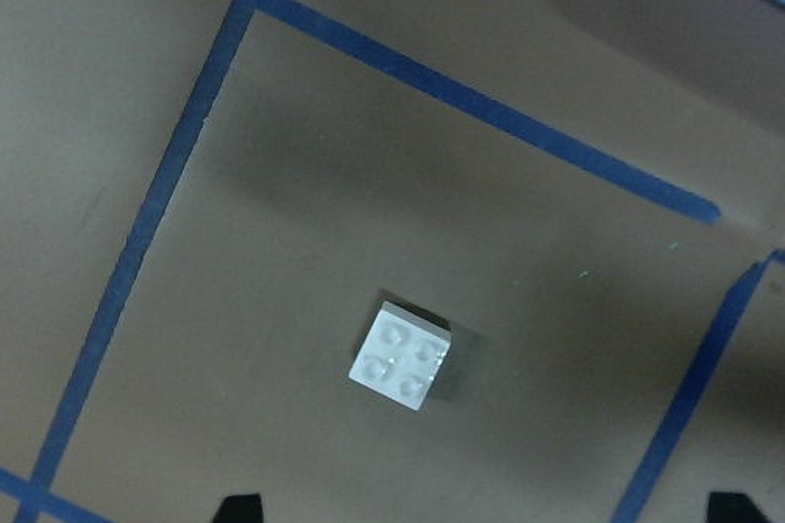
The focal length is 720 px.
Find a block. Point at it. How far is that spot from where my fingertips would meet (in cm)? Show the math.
Where the fingertips would meet: at (487, 503), depth ≈ 16.0 cm
Block: at (404, 348), depth ≈ 29.1 cm
Ahead = object depth - fingertip depth = 29.1 - 16.0 = 13.1 cm
Right of the fingertips ≈ -2.3 cm
Down from the fingertips ≈ -1.5 cm
Straight-line distance = √(ahead² + right² + down²) = √(13.1² + (-2.3)² + (-1.5)²) = 13.4 cm
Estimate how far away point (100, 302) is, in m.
0.312
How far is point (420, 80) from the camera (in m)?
0.299
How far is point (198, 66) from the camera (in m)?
0.301
